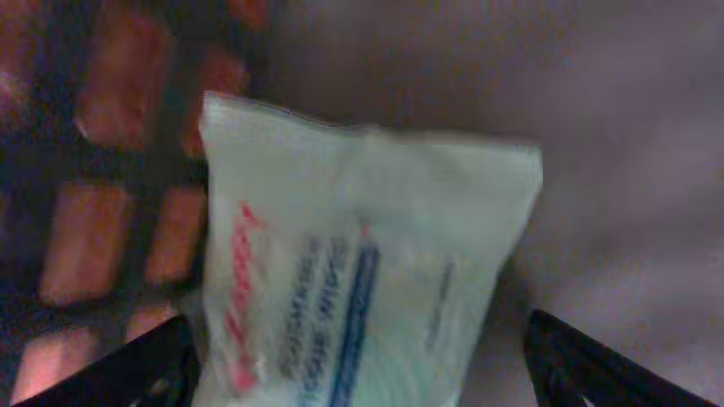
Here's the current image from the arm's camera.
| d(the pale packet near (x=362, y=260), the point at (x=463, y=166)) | 0.033 m |
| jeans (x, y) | not in the image |
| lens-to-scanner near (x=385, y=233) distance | can't see any scanner |
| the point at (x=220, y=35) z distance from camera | 0.087 m |
